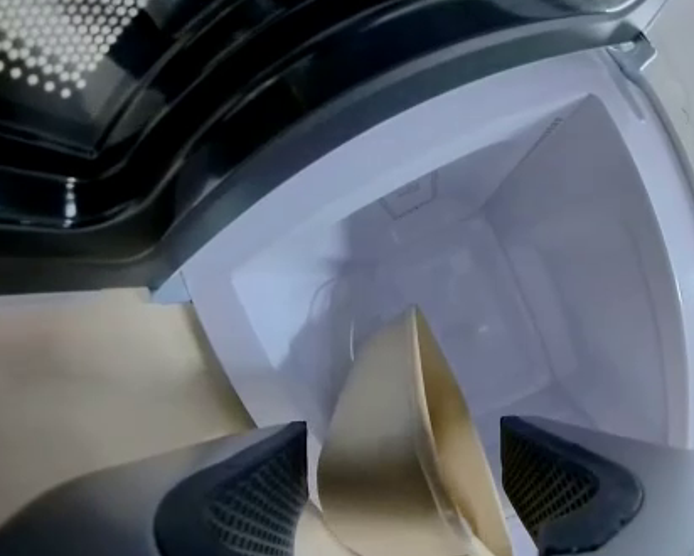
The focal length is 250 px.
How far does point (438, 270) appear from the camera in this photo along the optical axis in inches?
12.67

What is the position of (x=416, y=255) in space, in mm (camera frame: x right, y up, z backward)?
(92, 31, -328)

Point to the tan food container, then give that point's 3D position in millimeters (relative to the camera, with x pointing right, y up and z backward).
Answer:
(410,437), at (18, -49, -67)

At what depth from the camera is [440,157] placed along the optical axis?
0.295 ft

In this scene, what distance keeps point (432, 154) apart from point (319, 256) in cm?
11.4

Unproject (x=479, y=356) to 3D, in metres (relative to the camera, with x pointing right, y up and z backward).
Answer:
(0.180, -0.109, -0.307)

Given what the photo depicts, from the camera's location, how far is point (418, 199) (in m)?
0.240

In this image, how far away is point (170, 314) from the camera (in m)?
0.120

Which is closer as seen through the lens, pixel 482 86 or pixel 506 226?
pixel 482 86

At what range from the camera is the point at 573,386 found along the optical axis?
0.704 feet

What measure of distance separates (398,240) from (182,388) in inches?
10.58

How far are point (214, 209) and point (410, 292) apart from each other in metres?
0.285

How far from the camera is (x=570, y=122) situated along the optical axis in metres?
0.076

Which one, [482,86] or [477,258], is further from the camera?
[477,258]

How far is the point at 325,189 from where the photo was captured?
0.307 ft

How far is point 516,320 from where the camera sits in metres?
0.288

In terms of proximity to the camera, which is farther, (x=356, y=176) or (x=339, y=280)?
(x=339, y=280)

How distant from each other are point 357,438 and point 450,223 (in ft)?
0.960
